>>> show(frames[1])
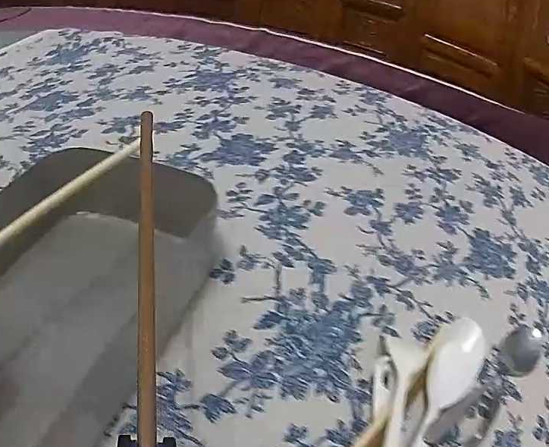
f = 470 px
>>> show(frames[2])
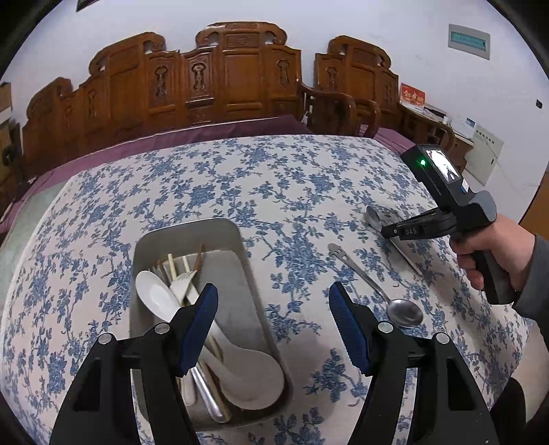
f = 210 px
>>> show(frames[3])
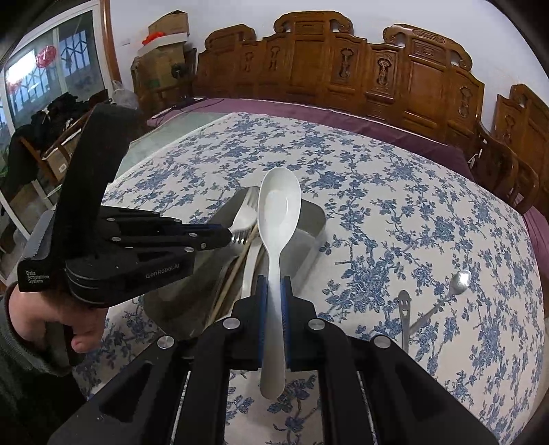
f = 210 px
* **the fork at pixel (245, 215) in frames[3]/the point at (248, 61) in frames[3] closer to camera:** fork at pixel (245, 215) in frames[3]
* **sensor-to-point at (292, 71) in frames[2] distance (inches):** 38.3
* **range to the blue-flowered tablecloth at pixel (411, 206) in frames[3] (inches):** 12.5
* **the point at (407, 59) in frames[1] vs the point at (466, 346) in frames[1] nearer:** point at (466, 346) in frames[1]
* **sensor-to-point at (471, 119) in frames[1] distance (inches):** 36.6
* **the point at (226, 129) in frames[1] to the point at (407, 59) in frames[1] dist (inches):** 34.3
